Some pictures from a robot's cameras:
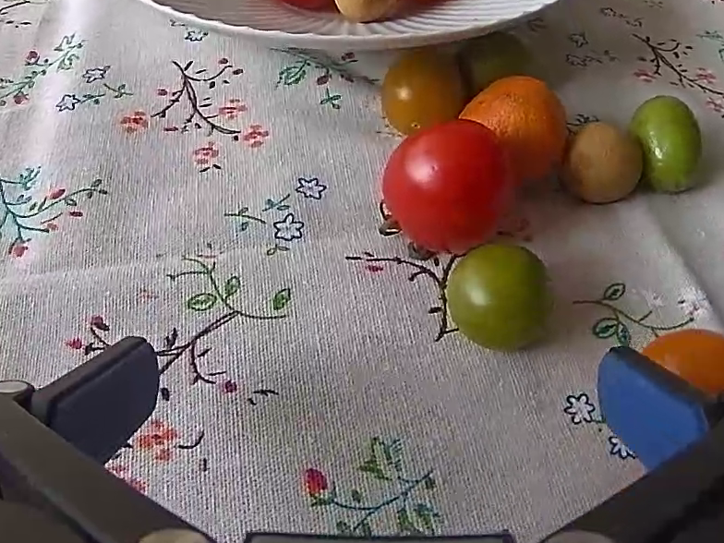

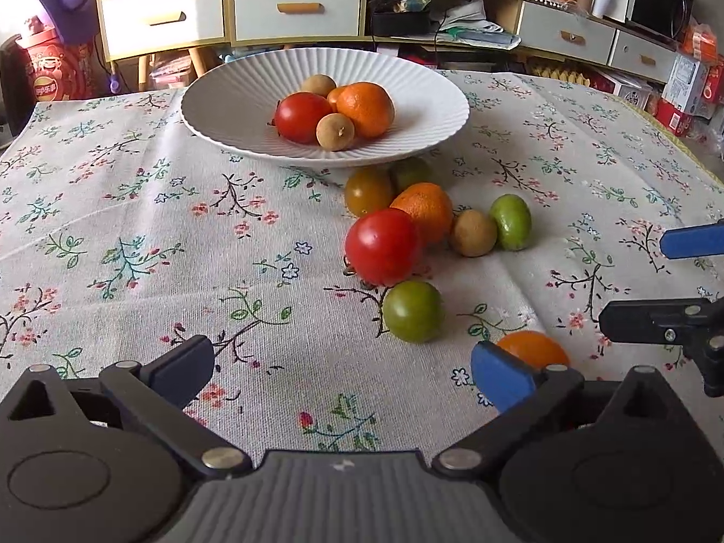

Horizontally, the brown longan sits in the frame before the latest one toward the right.
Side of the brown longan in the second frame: right.
